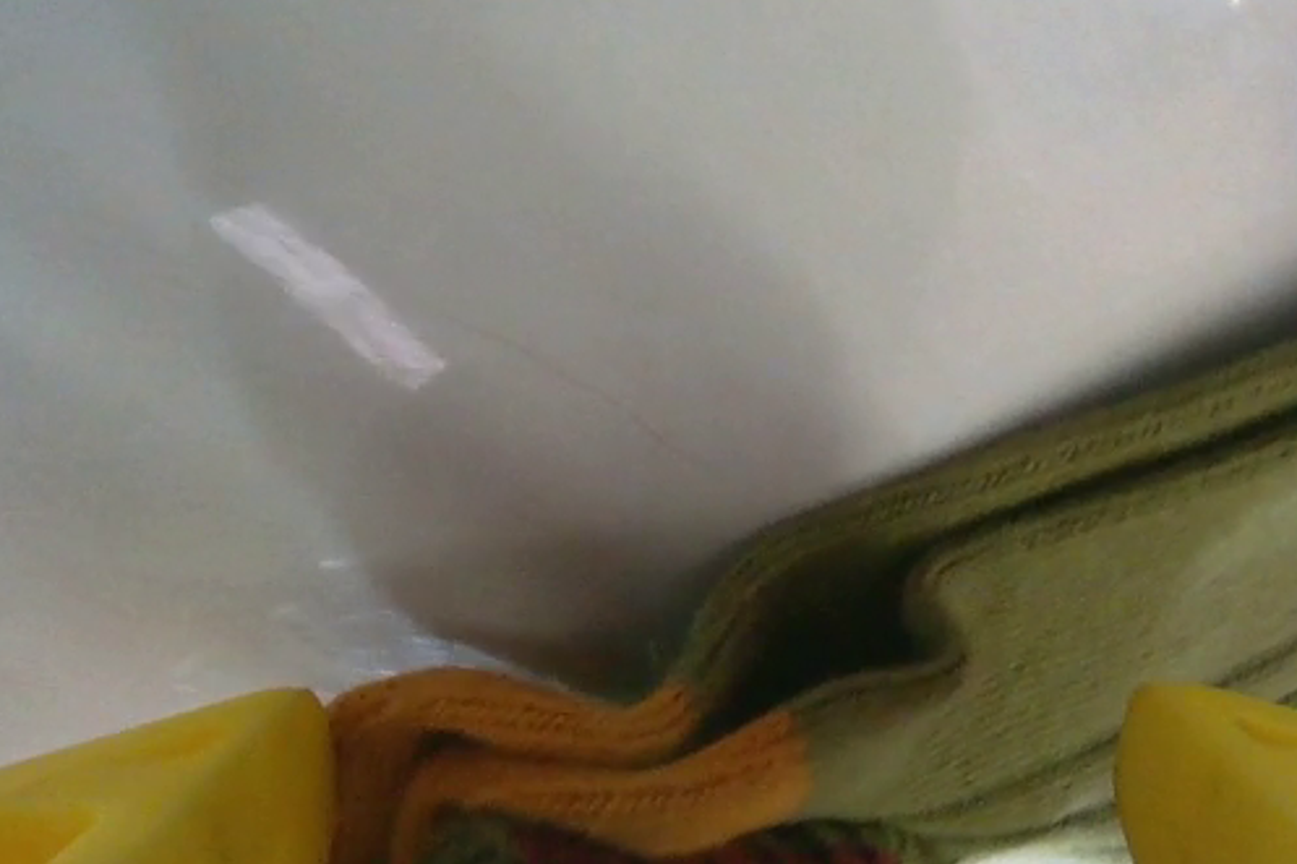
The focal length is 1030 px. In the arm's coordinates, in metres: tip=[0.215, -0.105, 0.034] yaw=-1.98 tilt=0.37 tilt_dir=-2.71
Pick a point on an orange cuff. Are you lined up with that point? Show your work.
Orange cuff: at (575, 750)
Going straight down, the gripper lands at: (693, 647)
Offset right in the picture ≈ -0.013 m
Offset up in the picture ≈ -0.002 m
Picture right, in the arm's axes = (cos(yaw), sin(yaw)) = (cos(-1.98), sin(-1.98)) = (-0.398, -0.917)
Picture up, in the arm's axes = (-sin(yaw), cos(yaw)) = (0.917, -0.398)
Move = offset right × picture right + offset up × picture up = -0.013 × (-0.398, -0.917) + (-0.002) × (0.917, -0.398) = (0.003, 0.013) m
Target = tip + move = (0.215, -0.105) + (0.003, 0.013) = (0.218, -0.092) m
Length of the move = √(0.003² + 0.013²) = 0.013 m
Lined up (within 0.02 m)? 0.013 < 0.02, so yes
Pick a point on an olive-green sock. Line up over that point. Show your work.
Olive-green sock: at (1230, 567)
Going straight down, the gripper lands at: (693, 647)
Offset right in the picture ≈ 0.064 m
Offset up in the picture ≈ -0.010 m, after correcting for the viewing angle (in raw pixels, the point is above the landing spot)
Picture right, in the arm's axes = (cos(yaw), sin(yaw)) = (cos(-1.98), sin(-1.98)) = (-0.398, -0.917)
Picture up, in the arm's axes = (-sin(yaw), cos(yaw)) = (0.917, -0.398)
Move = offset right × picture right + offset up × picture up = 0.064 × (-0.398, -0.917) + (-0.010) × (0.917, -0.398) = (-0.035, -0.055) m
Target = tip + move = (0.215, -0.105) + (-0.035, -0.055) = (0.180, -0.160) m
Length of the move = √((-0.035)² + (-0.055)²) = 0.065 m
Lined up before moving (within 0.02 m)? 0.065 ≥ 0.02, so no
